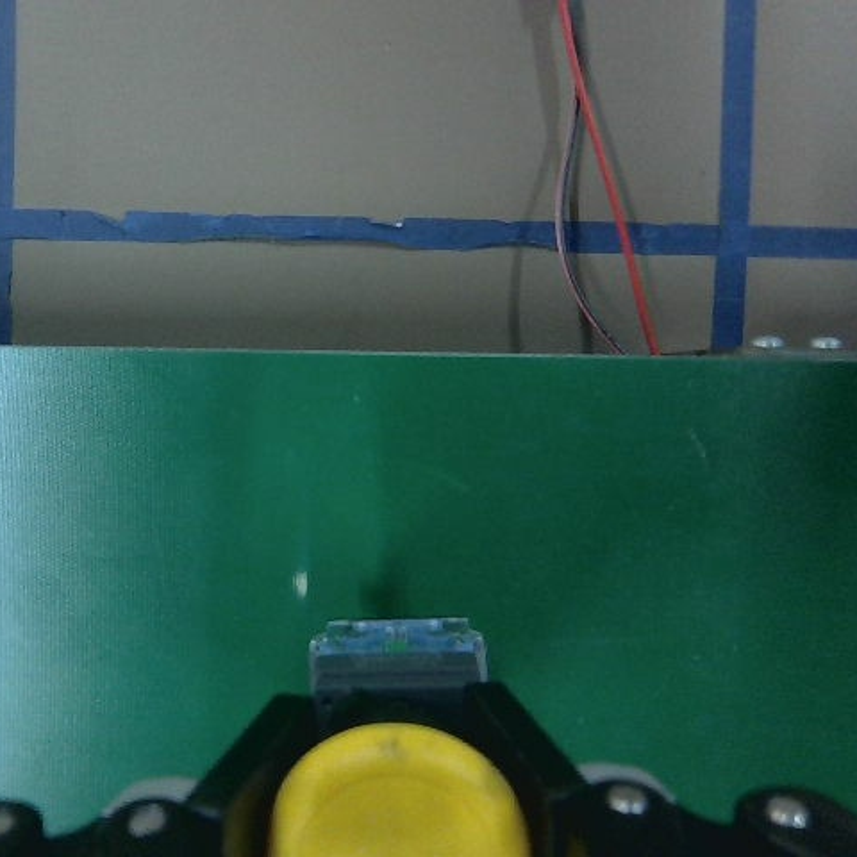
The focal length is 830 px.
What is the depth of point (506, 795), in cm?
12.8
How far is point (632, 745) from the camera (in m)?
0.20
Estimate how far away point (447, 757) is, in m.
0.13
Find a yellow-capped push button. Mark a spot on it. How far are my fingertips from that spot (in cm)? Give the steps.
Where the fingertips would meet: at (386, 733), depth ≈ 16.0 cm
Yellow-capped push button: at (384, 790), depth ≈ 12.8 cm
Forward = object depth - fingertip depth = 12.8 - 16.0 = -3.2 cm
Right of the fingertips ≈ -0.2 cm
Down from the fingertips ≈ -0.3 cm
Straight-line distance = √(forward² + right² + down²) = √((-3.2)² + (-0.2)² + (-0.3)²) = 3.2 cm
